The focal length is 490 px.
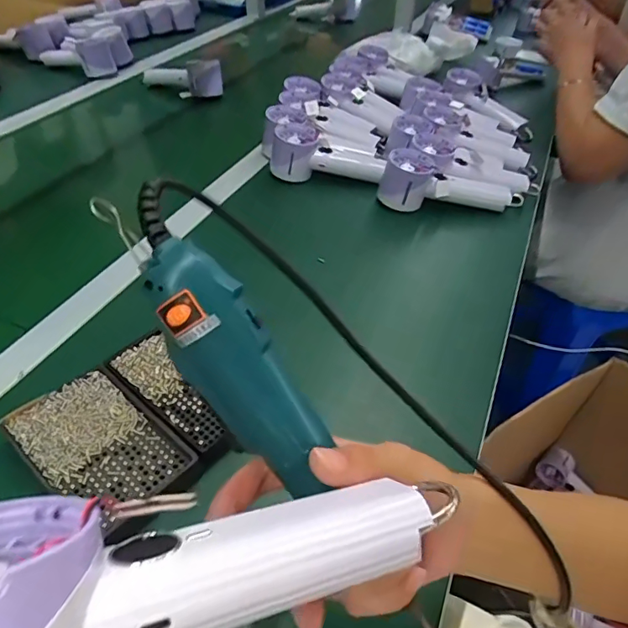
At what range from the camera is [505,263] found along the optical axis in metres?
0.707

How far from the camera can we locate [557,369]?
985 millimetres

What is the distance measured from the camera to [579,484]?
1.024 meters

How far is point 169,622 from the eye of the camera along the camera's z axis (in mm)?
142

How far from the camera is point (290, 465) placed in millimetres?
225

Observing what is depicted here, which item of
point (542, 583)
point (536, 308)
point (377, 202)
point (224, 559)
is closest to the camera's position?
point (224, 559)

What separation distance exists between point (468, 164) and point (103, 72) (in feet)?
2.429

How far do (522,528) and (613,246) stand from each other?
0.714 metres

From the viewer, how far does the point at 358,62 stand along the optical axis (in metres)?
0.887

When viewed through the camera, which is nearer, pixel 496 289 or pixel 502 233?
pixel 502 233

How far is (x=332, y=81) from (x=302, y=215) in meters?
0.273

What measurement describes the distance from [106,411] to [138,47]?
1.074 m

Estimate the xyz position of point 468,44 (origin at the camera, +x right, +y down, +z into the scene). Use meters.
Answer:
(0.340, -0.592, 1.073)

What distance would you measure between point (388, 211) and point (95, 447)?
1.529 ft

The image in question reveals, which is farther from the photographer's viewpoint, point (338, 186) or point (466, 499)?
point (338, 186)

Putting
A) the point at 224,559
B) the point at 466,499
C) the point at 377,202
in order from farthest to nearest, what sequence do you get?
the point at 377,202, the point at 466,499, the point at 224,559

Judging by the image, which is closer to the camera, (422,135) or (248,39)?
(422,135)

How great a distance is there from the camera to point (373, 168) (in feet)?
2.295

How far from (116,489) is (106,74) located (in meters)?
0.899

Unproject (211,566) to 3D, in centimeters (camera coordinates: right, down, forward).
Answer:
(-3.2, 7.8, 15.2)

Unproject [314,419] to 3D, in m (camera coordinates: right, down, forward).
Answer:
(0.000, 0.050, 0.232)

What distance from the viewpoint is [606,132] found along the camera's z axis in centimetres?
70.6

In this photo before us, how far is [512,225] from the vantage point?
2.214 ft
